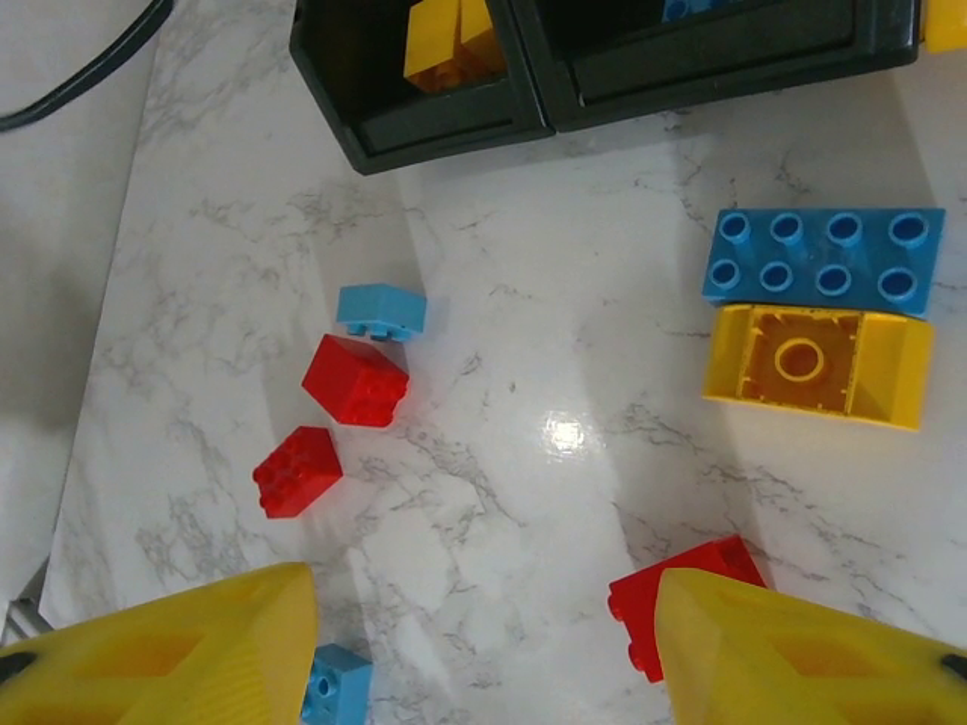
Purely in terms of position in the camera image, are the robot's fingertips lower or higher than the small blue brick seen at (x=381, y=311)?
lower
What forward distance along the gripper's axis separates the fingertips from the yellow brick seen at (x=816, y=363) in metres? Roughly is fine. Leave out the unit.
0.09
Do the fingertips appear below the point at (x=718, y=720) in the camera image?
no
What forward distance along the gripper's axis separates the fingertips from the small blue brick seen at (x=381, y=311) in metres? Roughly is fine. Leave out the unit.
0.20
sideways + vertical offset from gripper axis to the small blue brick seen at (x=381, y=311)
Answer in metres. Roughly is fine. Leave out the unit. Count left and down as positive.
[0.05, 0.02]
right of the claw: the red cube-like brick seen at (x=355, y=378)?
no
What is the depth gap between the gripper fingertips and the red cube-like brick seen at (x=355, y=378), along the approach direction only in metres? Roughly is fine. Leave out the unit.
0.19
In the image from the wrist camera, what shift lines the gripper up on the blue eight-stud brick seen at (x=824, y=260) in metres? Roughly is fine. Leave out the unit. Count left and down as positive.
[-0.10, -0.03]
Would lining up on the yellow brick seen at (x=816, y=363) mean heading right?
yes
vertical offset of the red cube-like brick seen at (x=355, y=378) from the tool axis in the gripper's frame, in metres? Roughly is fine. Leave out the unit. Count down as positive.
0.05
